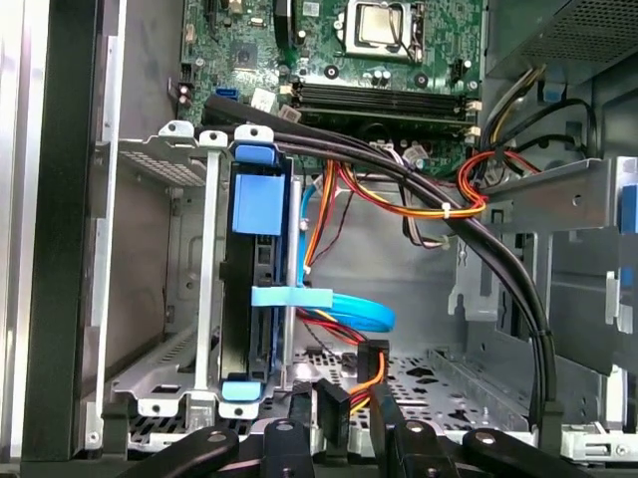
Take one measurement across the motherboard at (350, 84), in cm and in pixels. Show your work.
True size ≈ 24.3 cm
Edges: (180, 79), (480, 89)
Apparent size = √((480 - 180)² + (89 - 79)²) = 300 px
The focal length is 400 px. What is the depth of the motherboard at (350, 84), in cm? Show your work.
Depth = focal length · true size / apparent size = 400 · 24.3 / 300 = 32.4 cm
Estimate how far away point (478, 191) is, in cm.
30.7
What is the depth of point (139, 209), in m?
0.25
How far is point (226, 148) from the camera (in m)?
0.18
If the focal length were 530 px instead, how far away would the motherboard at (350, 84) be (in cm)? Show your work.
Depth = focal length · true size / apparent size = 530 · 24.3 / 300 = 42.9 cm
